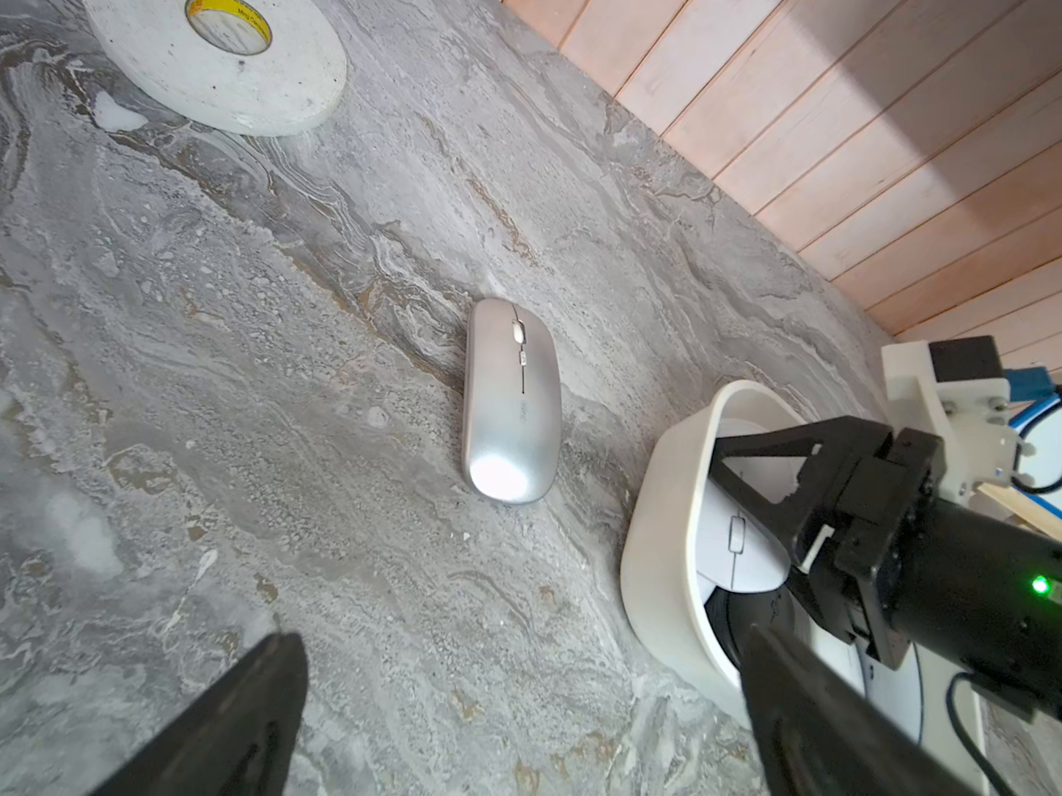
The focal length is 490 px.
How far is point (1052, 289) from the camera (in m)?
0.546
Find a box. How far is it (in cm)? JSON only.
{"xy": [662, 528], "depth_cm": 24.8}
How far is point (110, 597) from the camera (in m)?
0.170
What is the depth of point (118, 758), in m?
0.157
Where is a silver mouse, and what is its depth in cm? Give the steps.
Position in the image: (513, 403)
Edge pixels: (508, 503), (518, 306)
Span in the image = sqrt((518 - 508)^2 + (503 - 306)^2) = 197 px
Real span: about 10.4 cm
Depth = focal length * real span / span in the image = 490 * 10.4 / 197 = 25.9 cm
